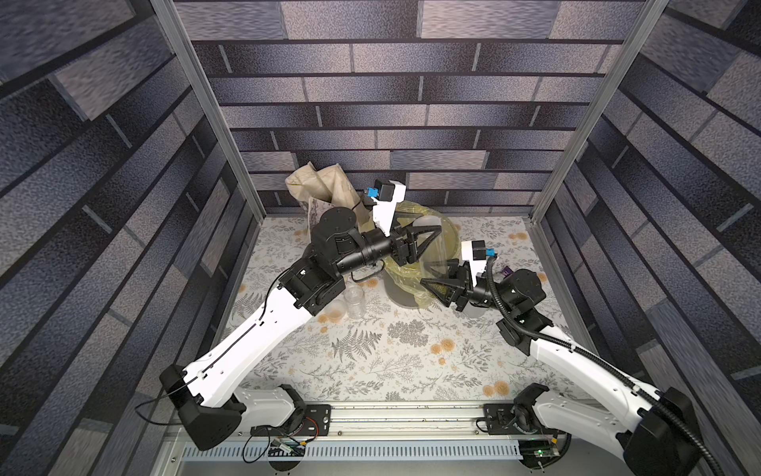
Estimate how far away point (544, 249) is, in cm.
118.0
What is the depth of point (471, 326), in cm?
92.6
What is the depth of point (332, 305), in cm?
97.7
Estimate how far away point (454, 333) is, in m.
0.91
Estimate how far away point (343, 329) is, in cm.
92.0
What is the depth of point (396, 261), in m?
0.52
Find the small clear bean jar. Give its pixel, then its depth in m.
(356, 307), 0.939 m
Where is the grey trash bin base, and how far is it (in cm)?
(408, 297), 72.5 cm
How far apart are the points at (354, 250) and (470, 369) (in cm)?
59.8
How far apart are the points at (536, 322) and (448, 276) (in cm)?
19.2
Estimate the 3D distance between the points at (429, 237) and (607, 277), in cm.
69.2
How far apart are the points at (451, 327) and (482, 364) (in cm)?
13.6
